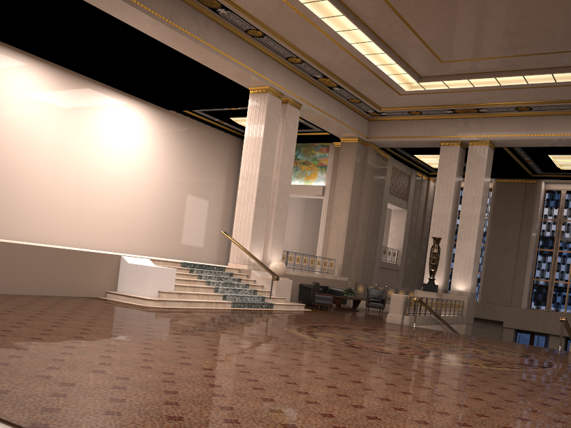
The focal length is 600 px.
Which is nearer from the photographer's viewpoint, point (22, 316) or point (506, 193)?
point (22, 316)

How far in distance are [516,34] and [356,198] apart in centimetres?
937

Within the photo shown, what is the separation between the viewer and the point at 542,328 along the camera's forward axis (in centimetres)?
2458

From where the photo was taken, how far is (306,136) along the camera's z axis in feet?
78.7

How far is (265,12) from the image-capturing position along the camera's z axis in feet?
50.6

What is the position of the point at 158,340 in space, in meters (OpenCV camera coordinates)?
(-1.62, 1.60, 7.57)

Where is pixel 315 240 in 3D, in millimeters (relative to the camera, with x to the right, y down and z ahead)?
(1578, 1420, 31538)

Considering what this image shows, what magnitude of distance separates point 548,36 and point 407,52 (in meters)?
3.73

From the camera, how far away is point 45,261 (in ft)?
39.3

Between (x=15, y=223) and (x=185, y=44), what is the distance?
730 centimetres

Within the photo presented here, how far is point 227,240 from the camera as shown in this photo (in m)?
25.6

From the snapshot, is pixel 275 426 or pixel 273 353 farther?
pixel 273 353

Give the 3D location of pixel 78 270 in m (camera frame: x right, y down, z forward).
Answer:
(-4.30, 1.18, 12.62)

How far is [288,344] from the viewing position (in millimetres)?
8642

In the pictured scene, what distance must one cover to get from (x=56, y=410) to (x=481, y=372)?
19.8 feet

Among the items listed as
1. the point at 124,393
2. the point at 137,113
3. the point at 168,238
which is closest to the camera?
the point at 124,393

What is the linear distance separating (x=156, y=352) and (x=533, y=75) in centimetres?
1433

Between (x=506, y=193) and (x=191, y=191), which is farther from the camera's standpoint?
(x=506, y=193)

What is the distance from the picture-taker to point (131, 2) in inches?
539

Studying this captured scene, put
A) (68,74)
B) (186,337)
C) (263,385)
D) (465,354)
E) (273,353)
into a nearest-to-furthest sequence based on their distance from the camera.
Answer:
(263,385) → (273,353) → (186,337) → (465,354) → (68,74)

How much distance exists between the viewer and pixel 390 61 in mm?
17457

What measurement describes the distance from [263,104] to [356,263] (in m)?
7.78

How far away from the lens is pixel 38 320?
26.7 ft
